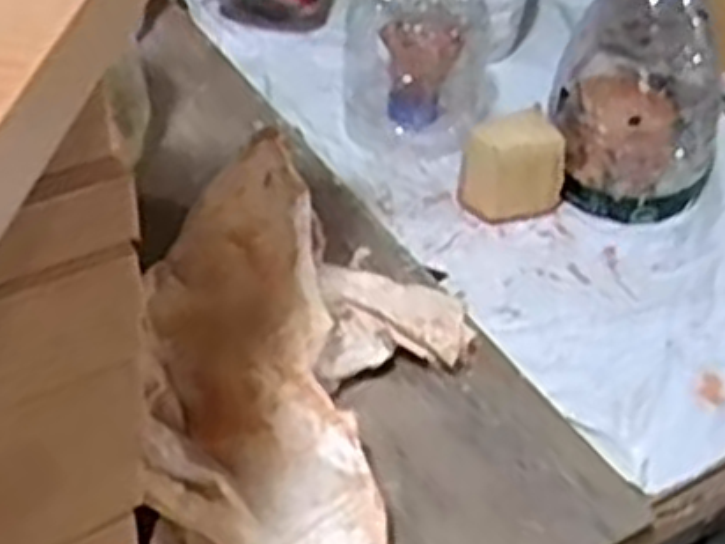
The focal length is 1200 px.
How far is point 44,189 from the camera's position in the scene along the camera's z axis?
0.351 metres

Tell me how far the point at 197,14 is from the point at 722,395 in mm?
436

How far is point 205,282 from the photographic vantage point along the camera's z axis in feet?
1.909

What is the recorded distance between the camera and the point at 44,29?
27.6 centimetres

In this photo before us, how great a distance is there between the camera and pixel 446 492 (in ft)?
1.799

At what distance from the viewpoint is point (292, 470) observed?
1.697 ft

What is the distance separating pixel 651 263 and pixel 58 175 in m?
0.416

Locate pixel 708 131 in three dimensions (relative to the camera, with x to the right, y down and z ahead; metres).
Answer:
(0.206, -0.084, 0.709)

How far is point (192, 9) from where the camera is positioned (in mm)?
827

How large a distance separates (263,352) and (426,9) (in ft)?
0.914

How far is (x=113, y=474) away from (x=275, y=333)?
129mm

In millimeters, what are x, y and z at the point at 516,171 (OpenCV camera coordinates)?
(89, -58, 691)

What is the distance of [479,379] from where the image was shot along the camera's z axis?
1.970 ft

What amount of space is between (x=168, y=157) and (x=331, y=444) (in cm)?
27.3

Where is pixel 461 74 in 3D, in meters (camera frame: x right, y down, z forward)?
(0.063, -0.123, 0.752)

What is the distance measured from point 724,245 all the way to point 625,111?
9.7 cm

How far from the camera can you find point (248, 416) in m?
0.531

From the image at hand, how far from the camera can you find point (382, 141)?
2.481ft
